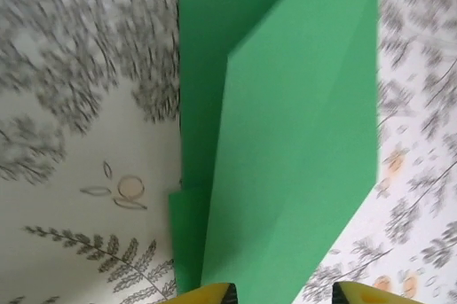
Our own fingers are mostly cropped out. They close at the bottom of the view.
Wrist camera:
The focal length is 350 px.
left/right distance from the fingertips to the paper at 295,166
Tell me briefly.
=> 5 millimeters to the right, more or less.
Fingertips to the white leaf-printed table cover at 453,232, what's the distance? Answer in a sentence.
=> I'd put it at 166 millimeters.
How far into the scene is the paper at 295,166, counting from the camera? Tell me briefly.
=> Somewhere near 135 millimeters.
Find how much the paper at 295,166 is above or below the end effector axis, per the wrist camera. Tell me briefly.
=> About 14 millimeters up.
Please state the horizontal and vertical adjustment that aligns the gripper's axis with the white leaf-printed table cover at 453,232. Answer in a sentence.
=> You'd move 109 millimeters to the right and 59 millimeters down.
